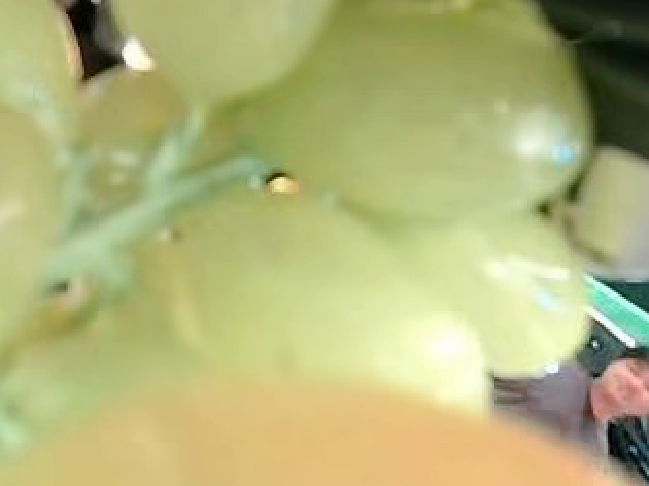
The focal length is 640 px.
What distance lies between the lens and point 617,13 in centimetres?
6.2

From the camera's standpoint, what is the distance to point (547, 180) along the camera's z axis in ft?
0.251

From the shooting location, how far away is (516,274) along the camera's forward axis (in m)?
0.083

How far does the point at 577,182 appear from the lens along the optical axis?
82 mm

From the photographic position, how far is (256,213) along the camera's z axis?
3.03 inches

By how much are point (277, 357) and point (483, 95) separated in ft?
0.121

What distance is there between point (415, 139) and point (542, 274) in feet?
0.082

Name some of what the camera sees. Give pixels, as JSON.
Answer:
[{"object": "person", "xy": [625, 394]}]

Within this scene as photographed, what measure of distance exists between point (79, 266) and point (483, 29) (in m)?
0.052

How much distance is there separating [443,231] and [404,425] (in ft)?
0.074

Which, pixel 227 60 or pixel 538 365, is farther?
pixel 538 365

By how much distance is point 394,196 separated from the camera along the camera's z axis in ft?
0.251

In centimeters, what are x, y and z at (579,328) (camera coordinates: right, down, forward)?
(3.2, 1.1, 9.0)

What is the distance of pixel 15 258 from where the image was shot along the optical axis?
65 mm

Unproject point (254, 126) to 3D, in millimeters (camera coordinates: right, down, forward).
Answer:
(-8, -14, 76)

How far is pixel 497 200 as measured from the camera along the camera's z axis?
0.078m
